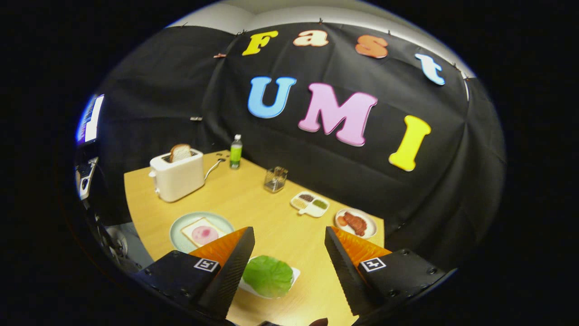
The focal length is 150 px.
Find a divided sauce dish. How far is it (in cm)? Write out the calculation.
Position in the image: (309, 203)
Edges: (292, 198), (326, 212)
Size in pixels = sqrt((326 - 292)^2 + (212 - 198)^2) = 37 px
Physical size ≈ 16.3 cm
Distance = focal length * physical size / size in pixels = 150 * 16.3 / 37 = 66.1 cm
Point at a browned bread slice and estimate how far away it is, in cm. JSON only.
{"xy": [180, 152], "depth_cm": 41.9}
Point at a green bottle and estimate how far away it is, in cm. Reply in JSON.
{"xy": [235, 152], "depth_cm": 77.7}
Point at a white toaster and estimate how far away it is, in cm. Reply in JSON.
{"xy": [177, 177], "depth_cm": 40.7}
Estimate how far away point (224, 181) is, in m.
0.682
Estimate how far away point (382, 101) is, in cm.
55.3
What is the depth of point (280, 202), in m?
0.636
